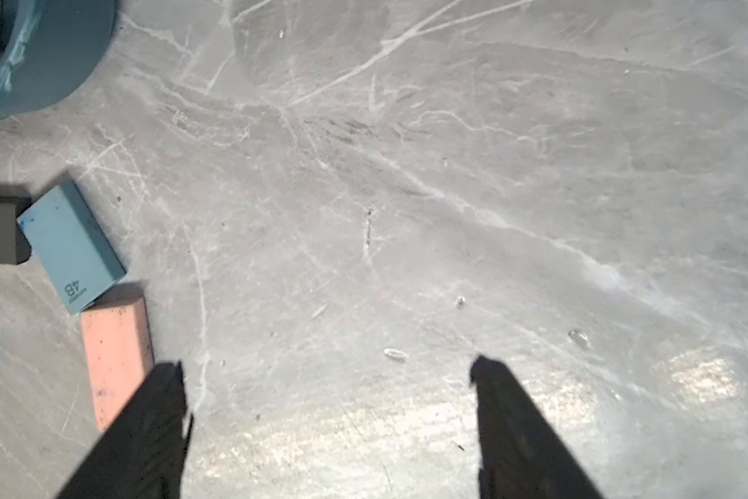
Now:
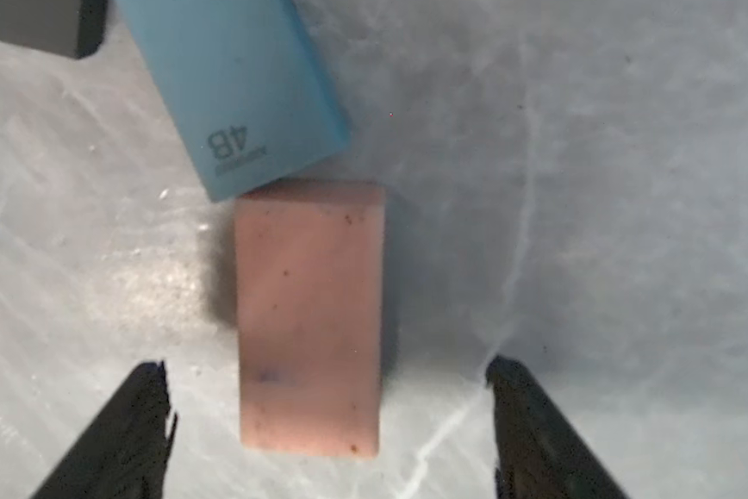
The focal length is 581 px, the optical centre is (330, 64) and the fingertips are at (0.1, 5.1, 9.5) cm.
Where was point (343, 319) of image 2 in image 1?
[126, 358]
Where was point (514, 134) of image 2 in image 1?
[189, 264]
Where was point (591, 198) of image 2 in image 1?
[225, 287]
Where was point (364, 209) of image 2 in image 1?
[126, 306]
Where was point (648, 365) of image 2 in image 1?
[268, 362]
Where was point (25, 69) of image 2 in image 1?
[3, 272]
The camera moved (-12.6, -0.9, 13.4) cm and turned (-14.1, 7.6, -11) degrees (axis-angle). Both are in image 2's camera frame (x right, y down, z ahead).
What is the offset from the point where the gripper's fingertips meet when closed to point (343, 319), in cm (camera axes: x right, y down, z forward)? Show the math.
Same point in image 1: (126, 358)
Lens distortion: small
Without the rotation = (126, 358) rotated by (14.1, -7.6, 11) degrees = (17, 159)
Disparity in x = 17 - 343 = -326 px
Pixels from centre = 17 - 330 = -313 px
Depth = (focal length * move right - pixels from centre * move ahead) / disparity = (581 * (-12.6) - (-313) * 13.4) / (-326) = (-7320.6 - (-4194.2)) / (-326) = -3126.4 / (-326) = 9.6 cm
Right of the camera ≈ 0.2 cm
Down from the camera ≈ 3.9 cm
Offset = (right, down, depth) - fingertips = (0.2, 3.9, 9.6) - (0.1, 5.1, 9.5) = (0.1, -1.2, 0.1) cm
Would the fingertips close on that exact spot? maybe
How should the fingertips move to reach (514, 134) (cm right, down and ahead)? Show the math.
Same point in image 1: (189, 264)
Lens distortion: small
Without the rotation = (189, 264) rotated by (14.1, -7.6, 11) degrees = (91, 82)
Disparity in x = 91 - 514 = -423 px
Pixels from centre = 91 - 330 = -239 px
Depth = (focal length * move right - pixels from centre * move ahead) / disparity = (581 * (-12.6) - (-239) * 13.4) / (-423) = (-7320.6 - (-3202.6)) / (-423) = -4118 / (-423) = 9.7 cm
Right of the camera = (x - centre x) * depth / focal length = (514 - 330) * 9.7 / 581 = 3.1 cm
Down from the camera = (y - centre y) * depth / focal length = (134 - 64) * 9.7 / 581 = 1.2 cm
Offset = (right, down, depth) - fingertips = (3.1, 1.2, 9.7) - (0.1, 5.1, 9.5) = (3.0, -3.9, 0.2) cm
Would the fingertips close on that exact spot? no
